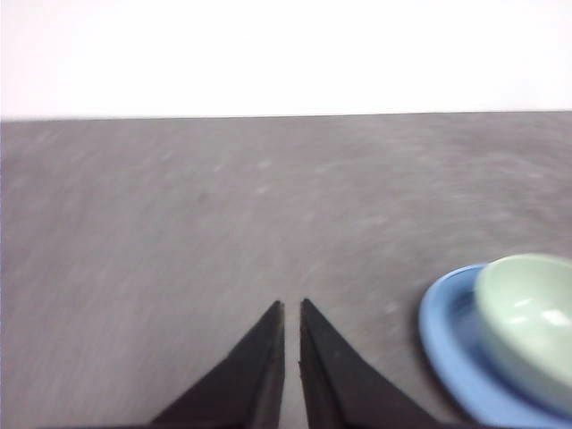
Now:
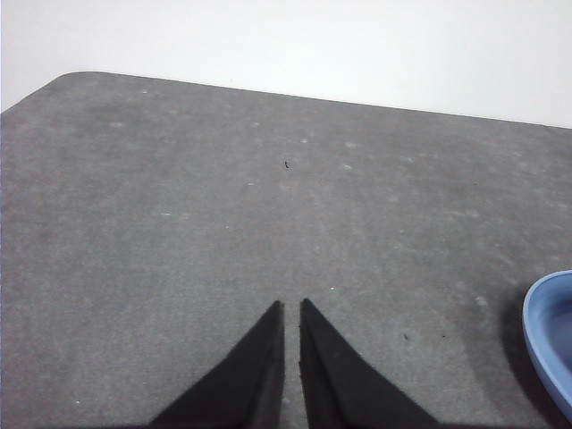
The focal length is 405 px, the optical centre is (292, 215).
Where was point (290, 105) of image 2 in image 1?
[200, 129]
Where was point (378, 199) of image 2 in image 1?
[294, 221]
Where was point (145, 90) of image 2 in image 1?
[41, 137]
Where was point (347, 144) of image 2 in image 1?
[260, 164]
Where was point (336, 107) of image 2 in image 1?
[247, 124]
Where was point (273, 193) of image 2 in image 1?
[191, 234]
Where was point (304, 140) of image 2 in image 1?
[217, 168]
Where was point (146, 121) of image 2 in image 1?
[48, 173]
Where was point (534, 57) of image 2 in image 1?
[420, 54]
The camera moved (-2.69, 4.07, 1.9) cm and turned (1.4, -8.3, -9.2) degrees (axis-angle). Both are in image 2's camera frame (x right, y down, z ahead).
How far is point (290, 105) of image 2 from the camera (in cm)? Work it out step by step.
Match in image 1: (200, 129)
Lens distortion: small
Corrected for the turn = (200, 129) rotated by (-1.4, 8.3, 9.2) degrees = (274, 132)
Shift in y = 132 − 105 = 27 px
Pixels from centre = 132 − 215 = -83 px
Depth = (focal length × move down − pixels from centre × move ahead) ÷ shift = (405 × 4.07 − (-83) × 1.9) ÷ 27 = (1648.35 − (-157.7)) ÷ 27 = 1806.05 ÷ 27 = 66.9 cm
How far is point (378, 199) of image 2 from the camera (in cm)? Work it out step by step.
Match in image 1: (294, 221)
Lens distortion: small
Corrected for the turn = (294, 221) rotated by (-1.4, 8.3, 9.2) degrees = (351, 236)
Shift in y = 236 − 199 = 37 px
Pixels from centre = 236 − 215 = 21 px
Depth = (focal length × move down − pixels from centre × move ahead) ÷ shift = (405 × 4.07 − 21 × 1.9) ÷ 37 = (1648.35 − 39.9) ÷ 37 = 1608.45 ÷ 37 = 43.5 cm
